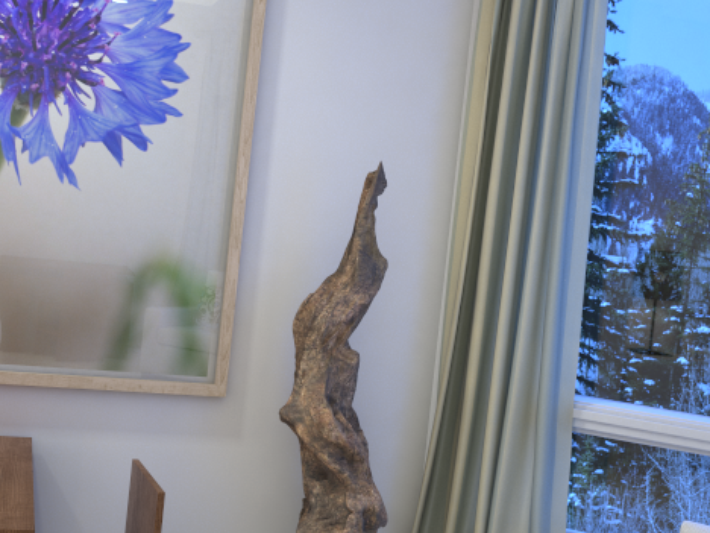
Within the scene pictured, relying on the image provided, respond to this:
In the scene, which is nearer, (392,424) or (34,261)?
(34,261)

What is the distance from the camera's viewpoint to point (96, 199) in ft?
11.4

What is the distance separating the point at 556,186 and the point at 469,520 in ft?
3.05

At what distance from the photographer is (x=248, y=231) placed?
141 inches

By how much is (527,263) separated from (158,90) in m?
1.05

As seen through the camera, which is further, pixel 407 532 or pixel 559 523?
pixel 407 532

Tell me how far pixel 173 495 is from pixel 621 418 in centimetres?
119

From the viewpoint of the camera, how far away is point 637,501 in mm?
3454

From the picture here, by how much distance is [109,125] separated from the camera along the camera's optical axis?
347cm

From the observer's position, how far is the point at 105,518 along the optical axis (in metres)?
3.55

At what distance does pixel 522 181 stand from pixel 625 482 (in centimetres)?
83

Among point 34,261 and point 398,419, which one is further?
point 398,419

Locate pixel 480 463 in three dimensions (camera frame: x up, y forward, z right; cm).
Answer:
(-53, 362, 34)

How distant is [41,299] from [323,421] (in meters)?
0.78

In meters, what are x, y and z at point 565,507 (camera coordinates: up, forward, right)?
(-0.64, 3.52, 0.55)

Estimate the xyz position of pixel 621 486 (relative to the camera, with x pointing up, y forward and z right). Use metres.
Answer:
(-0.57, 3.48, 0.70)

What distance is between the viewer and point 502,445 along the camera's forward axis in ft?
11.6

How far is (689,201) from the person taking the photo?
3.45 m

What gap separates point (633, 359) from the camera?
11.6 feet

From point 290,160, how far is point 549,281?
2.49ft

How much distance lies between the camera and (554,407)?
11.5 ft
